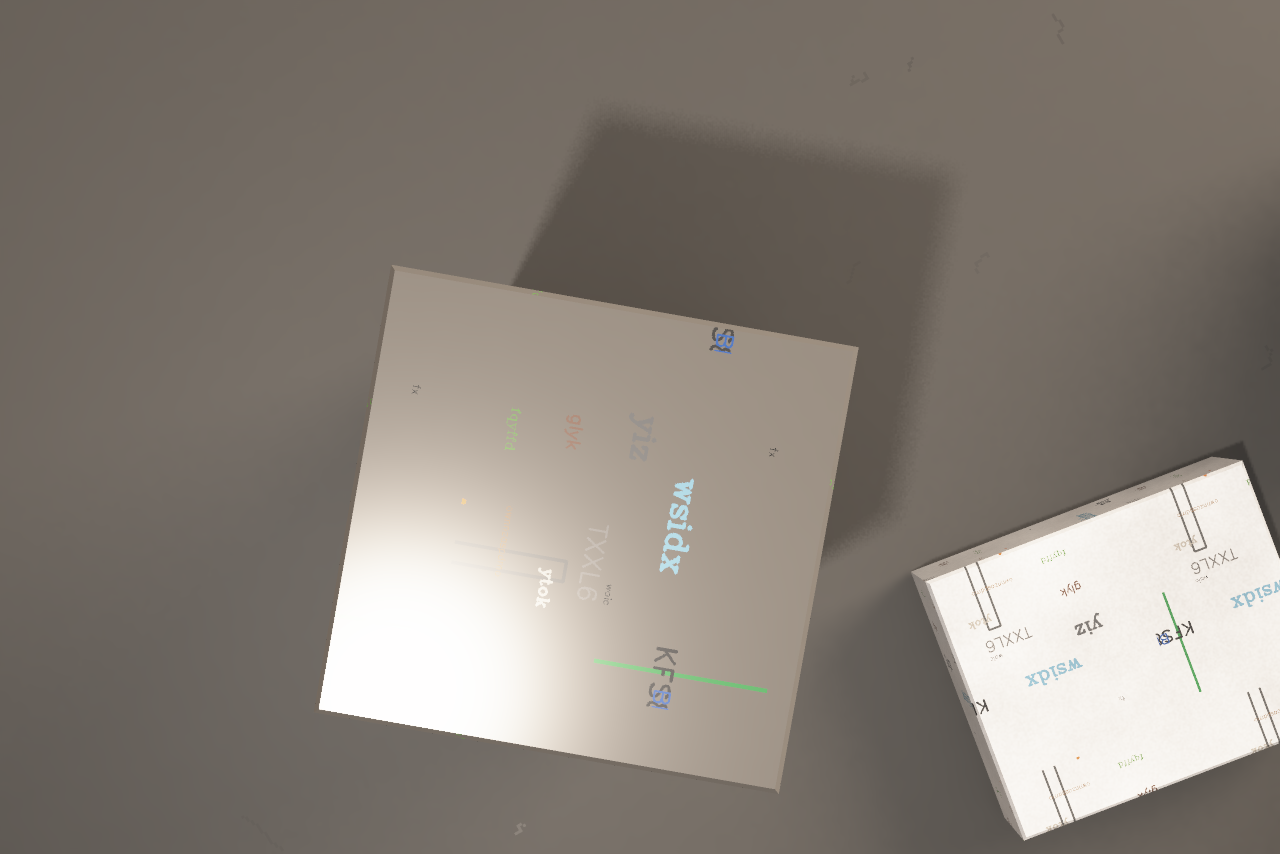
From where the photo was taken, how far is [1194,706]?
47.5 cm

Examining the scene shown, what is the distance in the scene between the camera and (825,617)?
0.502 m

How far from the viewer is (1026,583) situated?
475 millimetres

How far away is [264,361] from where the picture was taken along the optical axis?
0.501 meters

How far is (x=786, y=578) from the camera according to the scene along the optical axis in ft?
0.954

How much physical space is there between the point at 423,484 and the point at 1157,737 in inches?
10.06

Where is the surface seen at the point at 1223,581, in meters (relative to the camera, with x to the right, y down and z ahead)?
(0.146, 0.039, 0.475)

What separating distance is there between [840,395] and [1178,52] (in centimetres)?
25.4

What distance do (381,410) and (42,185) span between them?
0.813 feet

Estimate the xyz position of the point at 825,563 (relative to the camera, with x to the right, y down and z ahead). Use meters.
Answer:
(0.049, 0.036, 0.502)

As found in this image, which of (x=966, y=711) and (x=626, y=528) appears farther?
(x=966, y=711)

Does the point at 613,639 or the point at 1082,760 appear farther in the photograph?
the point at 1082,760

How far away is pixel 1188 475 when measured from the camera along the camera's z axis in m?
0.484

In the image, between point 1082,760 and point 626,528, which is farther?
point 1082,760

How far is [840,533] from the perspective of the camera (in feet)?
1.645

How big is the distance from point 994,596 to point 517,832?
140 mm

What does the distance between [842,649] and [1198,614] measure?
91 millimetres

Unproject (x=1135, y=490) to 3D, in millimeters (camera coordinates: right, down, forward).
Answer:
(128, 16, 492)

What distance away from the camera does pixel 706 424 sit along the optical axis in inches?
11.43

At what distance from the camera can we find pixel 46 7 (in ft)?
1.636

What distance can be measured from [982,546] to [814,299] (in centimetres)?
7.8
